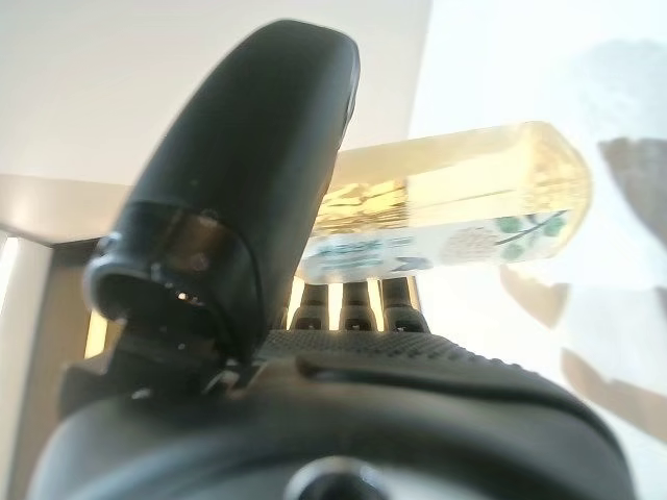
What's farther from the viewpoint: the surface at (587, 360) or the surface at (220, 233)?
The surface at (587, 360)
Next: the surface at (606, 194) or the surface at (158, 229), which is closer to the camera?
The surface at (158, 229)
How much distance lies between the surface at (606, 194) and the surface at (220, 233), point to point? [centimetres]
~13.6 cm
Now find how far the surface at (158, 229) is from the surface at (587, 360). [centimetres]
~16.5 cm
